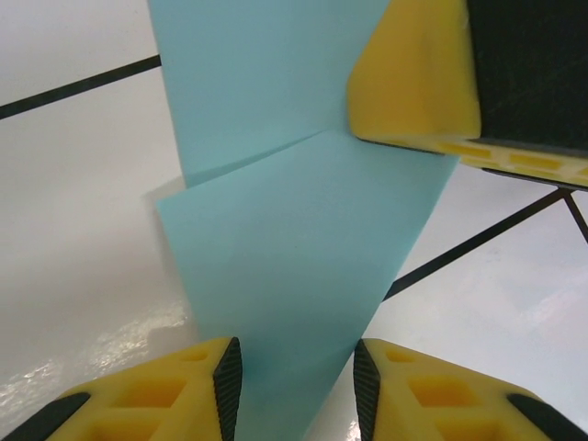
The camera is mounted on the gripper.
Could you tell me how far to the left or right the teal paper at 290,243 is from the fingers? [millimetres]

Left 2 millimetres.

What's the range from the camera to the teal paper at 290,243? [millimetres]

116 millimetres.

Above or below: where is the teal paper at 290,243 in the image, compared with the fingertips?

Above.

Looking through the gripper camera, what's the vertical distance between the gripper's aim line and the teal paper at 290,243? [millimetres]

Up 15 millimetres.

